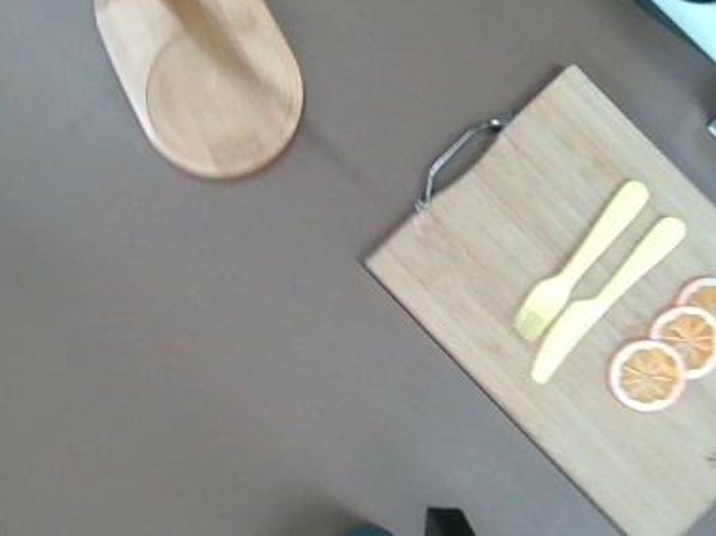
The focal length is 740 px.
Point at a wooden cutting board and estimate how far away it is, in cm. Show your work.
Position in the image: (465, 262)
Opposite edges: (509, 413), (714, 206)
Apparent span = sqrt((714 - 509)^2 + (413 - 206)^2) = 291 px
Physical span: about 24.0 cm
Depth = focal length * physical span / apparent span = 740 * 24.0 / 291 = 61.0 cm
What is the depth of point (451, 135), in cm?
61.3
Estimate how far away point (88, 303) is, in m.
0.601
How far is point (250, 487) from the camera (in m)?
0.592
